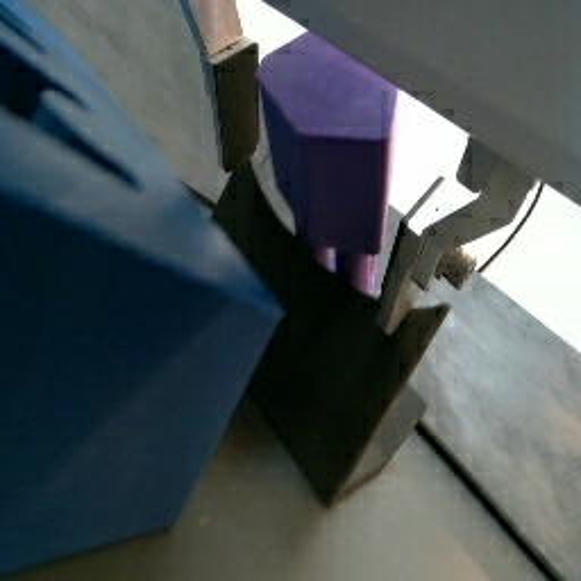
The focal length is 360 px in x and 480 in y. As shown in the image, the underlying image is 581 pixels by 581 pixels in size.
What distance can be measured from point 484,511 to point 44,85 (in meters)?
0.349

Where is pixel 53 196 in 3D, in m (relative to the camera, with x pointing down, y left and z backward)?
(-0.008, 0.026, -0.040)

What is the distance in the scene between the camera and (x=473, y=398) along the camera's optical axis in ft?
1.144

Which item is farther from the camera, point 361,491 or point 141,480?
point 361,491

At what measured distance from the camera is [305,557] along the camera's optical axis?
109mm

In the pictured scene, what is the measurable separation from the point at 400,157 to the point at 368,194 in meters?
0.543

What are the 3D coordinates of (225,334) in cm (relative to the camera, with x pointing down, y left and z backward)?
(0.6, 1.1, -6.9)

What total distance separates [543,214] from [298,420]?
1.724ft

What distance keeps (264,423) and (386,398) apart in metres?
0.053

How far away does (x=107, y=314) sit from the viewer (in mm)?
49

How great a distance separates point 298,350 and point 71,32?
32.0cm

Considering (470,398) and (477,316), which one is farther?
(477,316)

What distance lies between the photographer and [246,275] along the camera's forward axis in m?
0.081

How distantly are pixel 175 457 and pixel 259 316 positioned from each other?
2.9 cm

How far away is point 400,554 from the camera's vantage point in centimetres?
14.8

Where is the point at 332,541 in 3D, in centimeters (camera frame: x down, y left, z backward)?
(6.5, -1.7, -12.4)

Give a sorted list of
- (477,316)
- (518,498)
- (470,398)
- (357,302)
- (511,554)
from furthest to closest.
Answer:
1. (477,316)
2. (470,398)
3. (518,498)
4. (511,554)
5. (357,302)

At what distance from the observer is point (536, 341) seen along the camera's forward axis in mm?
393

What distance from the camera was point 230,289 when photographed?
0.065m

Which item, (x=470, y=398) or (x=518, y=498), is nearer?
(x=518, y=498)

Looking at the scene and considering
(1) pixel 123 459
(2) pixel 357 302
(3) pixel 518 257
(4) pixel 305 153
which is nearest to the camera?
(1) pixel 123 459

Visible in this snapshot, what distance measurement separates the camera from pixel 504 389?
0.356 m

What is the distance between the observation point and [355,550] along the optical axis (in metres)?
0.128
